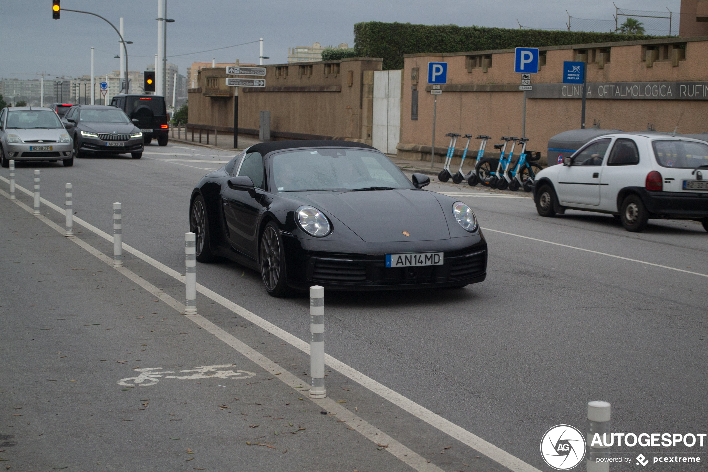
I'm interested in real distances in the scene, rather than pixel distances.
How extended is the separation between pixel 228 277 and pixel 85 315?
6.70ft

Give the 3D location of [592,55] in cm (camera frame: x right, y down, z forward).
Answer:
(664, -502, 2330)

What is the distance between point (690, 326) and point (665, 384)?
5.62 ft

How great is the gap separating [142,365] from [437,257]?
2806mm

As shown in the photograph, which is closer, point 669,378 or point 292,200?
point 669,378

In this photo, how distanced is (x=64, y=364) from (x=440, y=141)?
26008 mm

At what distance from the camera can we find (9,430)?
4316 mm

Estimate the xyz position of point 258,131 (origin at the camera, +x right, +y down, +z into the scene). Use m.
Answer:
(-5.43, -5.98, 47.72)

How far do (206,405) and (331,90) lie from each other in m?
35.1

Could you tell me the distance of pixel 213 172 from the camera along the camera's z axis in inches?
382

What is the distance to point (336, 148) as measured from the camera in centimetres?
874

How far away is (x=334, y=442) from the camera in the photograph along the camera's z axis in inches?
164

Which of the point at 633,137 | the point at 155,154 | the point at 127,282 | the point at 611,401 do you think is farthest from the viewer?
the point at 155,154

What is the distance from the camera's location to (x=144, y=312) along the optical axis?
7051 mm

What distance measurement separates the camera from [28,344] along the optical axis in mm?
5992

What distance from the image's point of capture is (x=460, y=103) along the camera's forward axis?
2927 centimetres

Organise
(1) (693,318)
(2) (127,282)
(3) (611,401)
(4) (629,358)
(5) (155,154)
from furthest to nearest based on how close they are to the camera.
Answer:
(5) (155,154)
(2) (127,282)
(1) (693,318)
(4) (629,358)
(3) (611,401)

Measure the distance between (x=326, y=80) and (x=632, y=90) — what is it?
20.2 m

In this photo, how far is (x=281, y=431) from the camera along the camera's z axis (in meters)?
4.29

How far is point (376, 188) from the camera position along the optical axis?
8242mm

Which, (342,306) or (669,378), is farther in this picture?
(342,306)

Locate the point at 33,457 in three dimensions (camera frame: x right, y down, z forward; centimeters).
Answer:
(-153, 106, 398)

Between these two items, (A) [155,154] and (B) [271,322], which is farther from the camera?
(A) [155,154]
